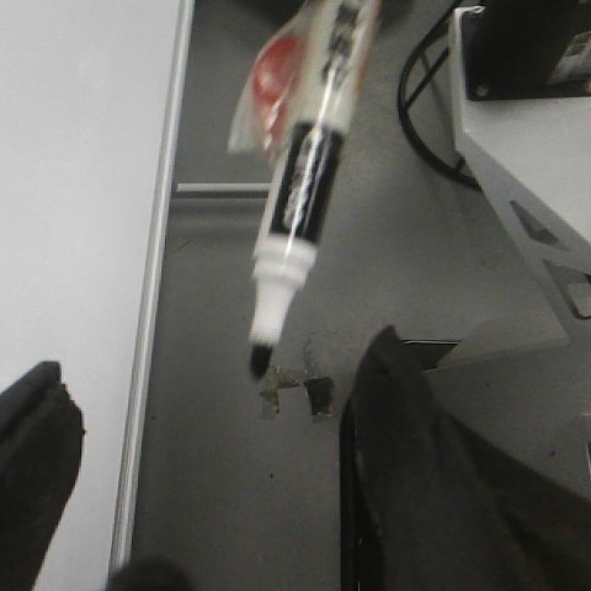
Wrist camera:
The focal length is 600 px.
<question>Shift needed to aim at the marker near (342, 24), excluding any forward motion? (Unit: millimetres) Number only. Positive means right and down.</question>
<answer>(34, -76)</answer>
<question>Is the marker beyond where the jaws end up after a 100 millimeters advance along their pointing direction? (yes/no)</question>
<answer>no</answer>
